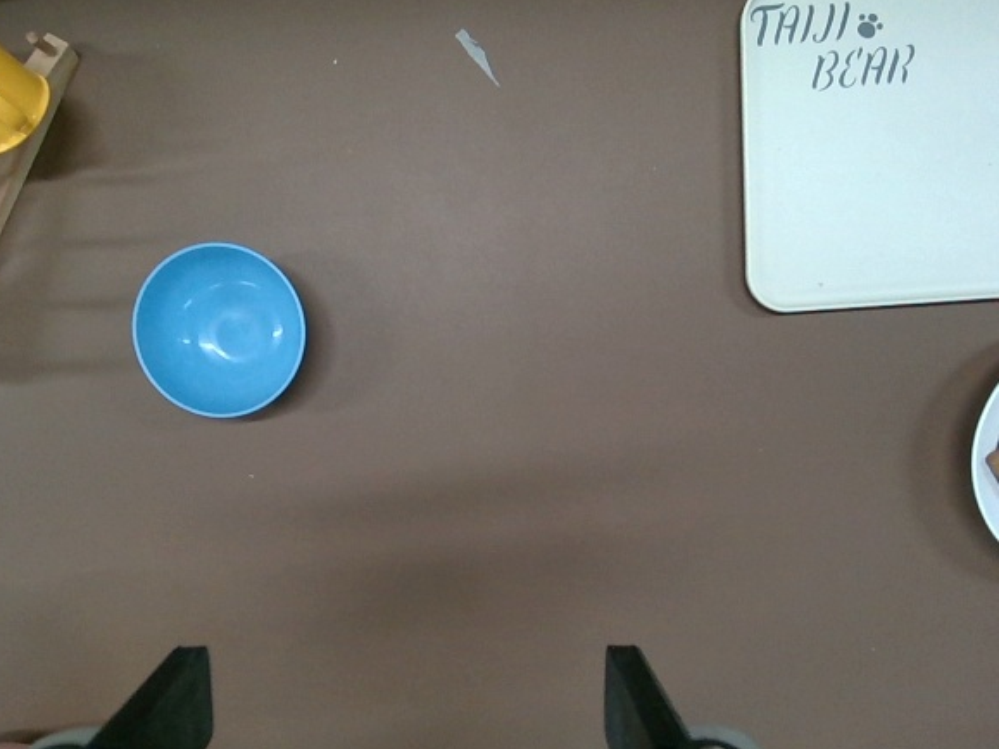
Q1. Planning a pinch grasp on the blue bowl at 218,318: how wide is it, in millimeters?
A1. 132

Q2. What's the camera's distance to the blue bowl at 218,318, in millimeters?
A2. 549

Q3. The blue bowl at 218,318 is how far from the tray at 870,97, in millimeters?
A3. 563

